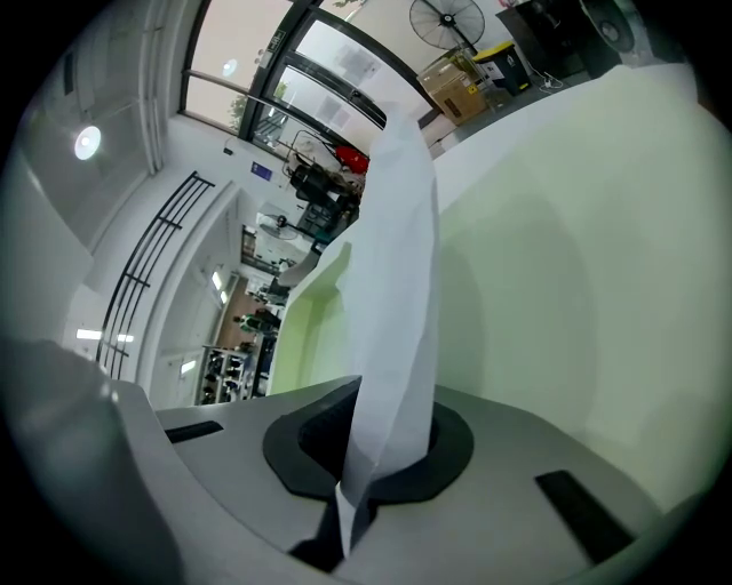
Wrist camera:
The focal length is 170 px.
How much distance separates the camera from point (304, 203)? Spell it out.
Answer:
Three hundred forty-six centimetres.
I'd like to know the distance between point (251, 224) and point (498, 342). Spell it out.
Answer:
Five hundred seventy-two centimetres.
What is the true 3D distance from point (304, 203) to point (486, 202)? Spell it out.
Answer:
Four hundred sixteen centimetres.
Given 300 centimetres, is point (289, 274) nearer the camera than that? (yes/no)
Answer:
Yes.
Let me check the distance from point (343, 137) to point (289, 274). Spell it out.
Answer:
Two hundred eighty-three centimetres.
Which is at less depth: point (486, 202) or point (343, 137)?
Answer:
Point (486, 202).
